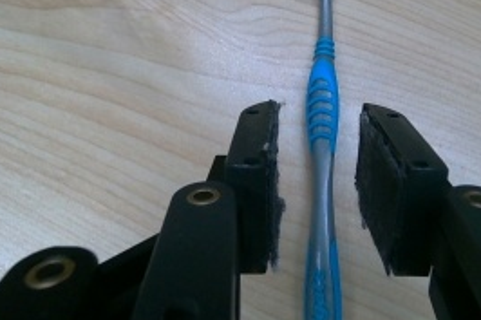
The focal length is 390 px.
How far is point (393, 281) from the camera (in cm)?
14.4
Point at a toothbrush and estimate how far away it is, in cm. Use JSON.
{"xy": [322, 275], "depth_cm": 13.6}
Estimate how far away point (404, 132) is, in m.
0.087
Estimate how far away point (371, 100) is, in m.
0.166
